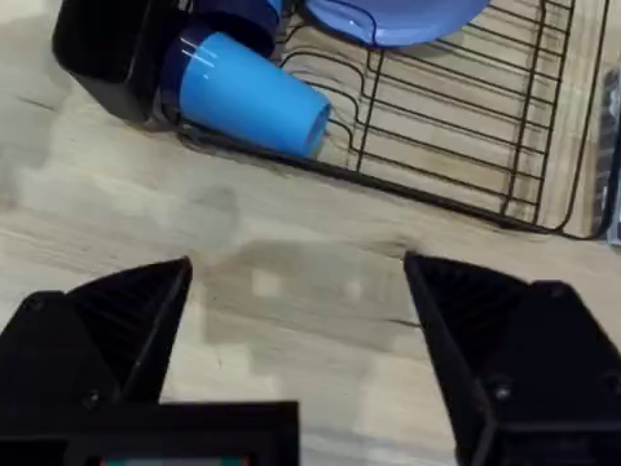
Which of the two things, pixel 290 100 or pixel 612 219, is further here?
pixel 612 219

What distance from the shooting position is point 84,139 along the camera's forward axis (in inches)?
16.56

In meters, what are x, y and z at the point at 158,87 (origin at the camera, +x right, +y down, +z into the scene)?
(-0.119, -0.114, 0.363)

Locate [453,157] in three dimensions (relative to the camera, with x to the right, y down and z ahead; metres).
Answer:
(0.144, -0.077, 0.483)

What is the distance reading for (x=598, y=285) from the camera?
19.78 inches

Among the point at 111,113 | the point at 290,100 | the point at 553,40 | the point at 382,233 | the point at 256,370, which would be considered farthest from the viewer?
the point at 553,40

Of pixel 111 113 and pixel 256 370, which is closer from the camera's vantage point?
pixel 111 113

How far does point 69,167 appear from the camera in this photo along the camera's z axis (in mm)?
417

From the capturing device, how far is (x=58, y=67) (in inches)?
16.57

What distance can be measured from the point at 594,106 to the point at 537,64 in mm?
77

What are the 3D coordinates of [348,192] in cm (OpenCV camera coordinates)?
(3.7, -4.0, 46.1)

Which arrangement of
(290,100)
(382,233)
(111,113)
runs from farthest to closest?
(382,233), (111,113), (290,100)

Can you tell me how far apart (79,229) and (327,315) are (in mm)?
239

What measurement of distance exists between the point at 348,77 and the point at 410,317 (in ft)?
0.802

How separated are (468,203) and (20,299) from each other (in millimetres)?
414

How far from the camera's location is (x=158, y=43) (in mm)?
341

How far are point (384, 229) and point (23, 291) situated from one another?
13.12 inches

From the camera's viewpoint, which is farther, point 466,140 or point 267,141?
point 466,140

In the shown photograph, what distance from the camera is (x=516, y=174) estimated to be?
494 millimetres

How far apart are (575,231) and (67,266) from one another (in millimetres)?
499

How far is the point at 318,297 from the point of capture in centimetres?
44.9

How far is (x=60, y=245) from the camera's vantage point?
0.411m

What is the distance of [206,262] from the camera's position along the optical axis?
43.3 cm
